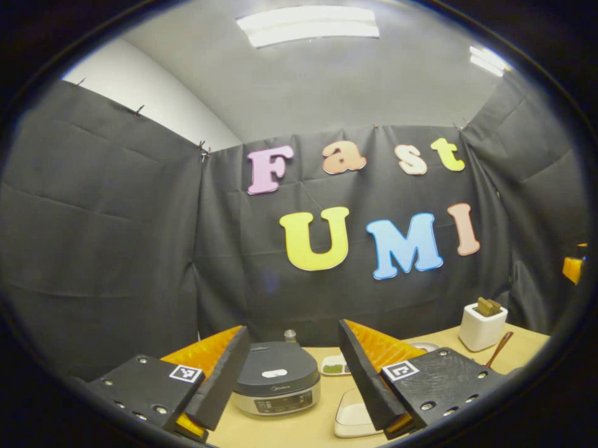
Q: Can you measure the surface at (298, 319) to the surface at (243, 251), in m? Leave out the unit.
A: 0.489
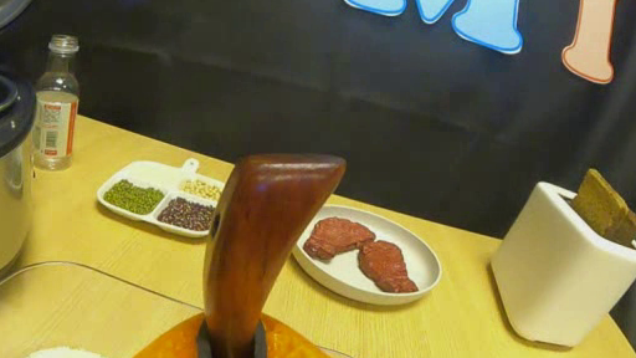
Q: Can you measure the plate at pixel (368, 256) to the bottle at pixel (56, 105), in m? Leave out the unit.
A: 0.451
